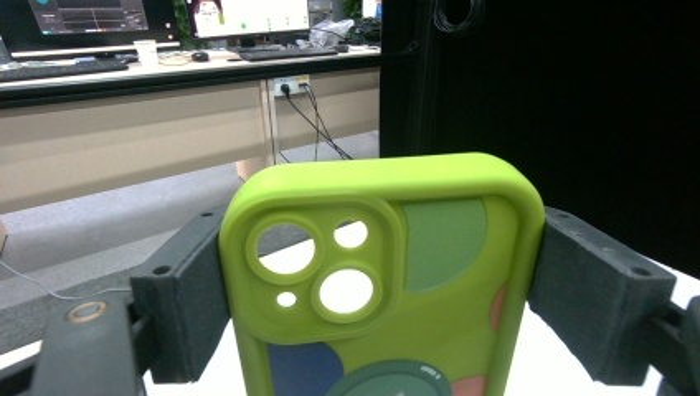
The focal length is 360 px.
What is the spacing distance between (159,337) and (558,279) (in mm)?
84

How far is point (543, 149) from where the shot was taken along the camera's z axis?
3.770 ft

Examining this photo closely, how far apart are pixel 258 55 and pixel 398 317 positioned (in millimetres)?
1701

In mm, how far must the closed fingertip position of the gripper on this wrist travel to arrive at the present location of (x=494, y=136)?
1295

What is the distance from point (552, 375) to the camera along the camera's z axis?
0.325 meters

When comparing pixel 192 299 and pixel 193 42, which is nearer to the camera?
pixel 192 299

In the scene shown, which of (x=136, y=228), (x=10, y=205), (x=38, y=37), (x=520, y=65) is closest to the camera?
(x=520, y=65)

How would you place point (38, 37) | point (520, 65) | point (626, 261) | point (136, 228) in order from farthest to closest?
point (136, 228), point (38, 37), point (520, 65), point (626, 261)

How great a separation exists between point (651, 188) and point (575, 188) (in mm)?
192

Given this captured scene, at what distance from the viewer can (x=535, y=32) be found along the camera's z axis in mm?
1051

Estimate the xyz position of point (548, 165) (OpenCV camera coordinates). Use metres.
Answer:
(0.645, -0.107, 1.153)

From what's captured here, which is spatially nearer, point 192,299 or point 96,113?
point 192,299

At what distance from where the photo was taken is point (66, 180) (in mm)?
1339

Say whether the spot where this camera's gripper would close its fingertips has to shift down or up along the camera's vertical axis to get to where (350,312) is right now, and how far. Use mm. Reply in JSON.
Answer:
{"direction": "down", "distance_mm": 19}

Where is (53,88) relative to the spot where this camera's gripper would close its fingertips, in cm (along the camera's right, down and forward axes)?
(-72.1, -27.3, 74.0)

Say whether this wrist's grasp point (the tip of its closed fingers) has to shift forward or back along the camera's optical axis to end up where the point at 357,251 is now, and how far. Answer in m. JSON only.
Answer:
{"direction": "back", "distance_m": 0.034}

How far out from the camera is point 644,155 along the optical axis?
929mm

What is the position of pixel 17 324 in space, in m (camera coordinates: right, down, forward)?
(-1.197, 0.452, 1.283)

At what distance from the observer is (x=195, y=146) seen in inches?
60.66

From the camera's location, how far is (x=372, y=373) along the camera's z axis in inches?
3.64

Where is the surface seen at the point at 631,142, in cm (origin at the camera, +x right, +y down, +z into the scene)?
(75.0, -14.9, 94.5)

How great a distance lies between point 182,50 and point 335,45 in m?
0.740

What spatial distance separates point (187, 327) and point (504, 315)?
74 millimetres

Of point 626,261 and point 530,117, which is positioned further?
point 530,117

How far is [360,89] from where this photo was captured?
1833mm

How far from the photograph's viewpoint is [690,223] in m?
0.897

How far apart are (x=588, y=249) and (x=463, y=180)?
0.028 meters
